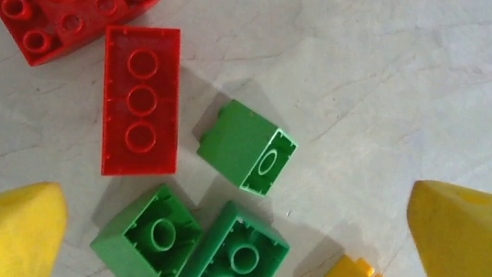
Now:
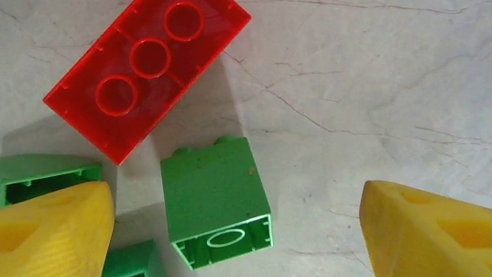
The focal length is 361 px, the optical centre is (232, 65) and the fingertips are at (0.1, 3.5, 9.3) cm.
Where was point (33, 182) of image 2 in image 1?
[136, 222]
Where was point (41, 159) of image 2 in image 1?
[127, 210]
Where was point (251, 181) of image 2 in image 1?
[255, 120]
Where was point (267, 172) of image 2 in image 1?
[261, 108]
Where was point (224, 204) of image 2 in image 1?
[251, 144]
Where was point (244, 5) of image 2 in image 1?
[169, 24]
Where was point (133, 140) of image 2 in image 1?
[172, 153]
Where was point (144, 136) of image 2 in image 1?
[176, 146]
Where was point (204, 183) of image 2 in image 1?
[231, 143]
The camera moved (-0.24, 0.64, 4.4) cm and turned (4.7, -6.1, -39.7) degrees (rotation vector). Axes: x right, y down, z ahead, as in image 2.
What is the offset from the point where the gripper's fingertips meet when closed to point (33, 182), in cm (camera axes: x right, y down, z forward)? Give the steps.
Match in image 1: (136, 222)
Lens distortion: small
With the camera's turn undone = (136, 222) rotated by (-4.7, 6.1, 39.7) degrees = (85, 164)
Parallax in x = 85 − 33 = 52 px
Pixels from centre = 85 − 232 = -147 px
Depth = (focal length × move right − pixels from centre × move ahead) / parallax = (361 × (-0.24) − (-147) × 4.4) / 52 = (-86.64 − (-646.8)) / 52 = 560.16 / 52 = 10.8 cm
Right of the camera = (x − centre x) × depth / focal length = (33 − 232) × 10.8 / 361 = -6.0 cm
Down from the camera = (y − centre y) × depth / focal length = (182 − 65) × 10.8 / 361 = 3.5 cm
Offset = (right, down, depth) − fingertips = (-6.0, 3.5, 10.8) − (0.1, 3.5, 9.3) = (-6.1, 0.0, 1.5) cm
If I closed now, would that point be between the fingertips? no
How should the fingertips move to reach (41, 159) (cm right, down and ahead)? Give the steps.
Match in image 1: (127, 210)
Lens distortion: small
With the camera's turn undone = (127, 210) rotated by (-4.7, 6.1, 39.7) degrees = (86, 149)
Parallax in x = 86 − 41 = 45 px
Pixels from centre = 86 − 232 = -146 px
Depth = (focal length × move right − pixels from centre × move ahead) / parallax = (361 × (-0.24) − (-146) × 4.4) / 45 = (-86.64 − (-642.4)) / 45 = 555.76 / 45 = 12.4 cm
Right of the camera = (x − centre x) × depth / focal length = (41 − 232) × 12.4 / 361 = -6.6 cm
Down from the camera = (y − centre y) × depth / focal length = (159 − 65) × 12.4 / 361 = 3.2 cm
Offset = (right, down, depth) − fingertips = (-6.6, 3.2, 12.4) − (0.1, 3.5, 9.3) = (-6.7, -0.3, 3.1) cm
If I closed now, would that point be between the fingertips? no
